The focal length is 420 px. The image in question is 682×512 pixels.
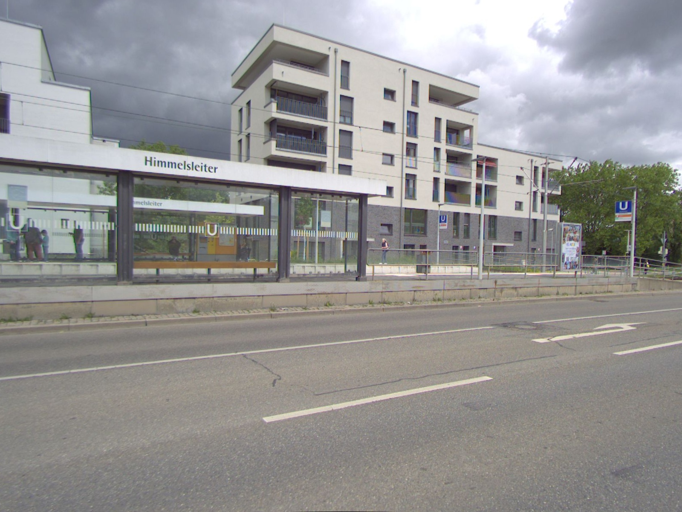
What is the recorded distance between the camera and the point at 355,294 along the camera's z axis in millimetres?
11659

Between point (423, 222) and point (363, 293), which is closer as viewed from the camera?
point (363, 293)

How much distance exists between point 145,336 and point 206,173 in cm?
368

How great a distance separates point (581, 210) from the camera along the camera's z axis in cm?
7008

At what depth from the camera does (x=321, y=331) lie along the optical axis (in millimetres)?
8225

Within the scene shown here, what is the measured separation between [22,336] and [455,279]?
11.2m

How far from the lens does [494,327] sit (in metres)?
8.96

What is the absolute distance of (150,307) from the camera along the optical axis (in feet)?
29.7

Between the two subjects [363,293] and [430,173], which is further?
[430,173]

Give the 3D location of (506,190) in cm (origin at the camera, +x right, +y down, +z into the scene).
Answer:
(1884, -716, 4755)

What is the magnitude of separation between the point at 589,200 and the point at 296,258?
6388 cm

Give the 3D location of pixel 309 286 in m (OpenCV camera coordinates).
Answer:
(-0.81, 0.77, 10.94)

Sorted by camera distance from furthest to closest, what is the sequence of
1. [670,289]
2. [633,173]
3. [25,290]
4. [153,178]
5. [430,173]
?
[633,173] → [430,173] → [670,289] → [153,178] → [25,290]

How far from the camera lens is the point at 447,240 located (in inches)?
1704

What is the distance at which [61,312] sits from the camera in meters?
8.25

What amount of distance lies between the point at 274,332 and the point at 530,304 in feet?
29.2

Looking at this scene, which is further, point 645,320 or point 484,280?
point 484,280

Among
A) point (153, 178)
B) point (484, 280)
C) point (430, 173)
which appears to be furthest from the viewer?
point (430, 173)

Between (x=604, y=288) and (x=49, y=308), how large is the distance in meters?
19.7

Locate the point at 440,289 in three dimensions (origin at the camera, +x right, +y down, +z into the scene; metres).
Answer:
(3.18, 1.01, 13.30)

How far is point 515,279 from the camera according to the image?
1506cm

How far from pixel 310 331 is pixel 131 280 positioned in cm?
409

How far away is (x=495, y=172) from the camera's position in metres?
46.5
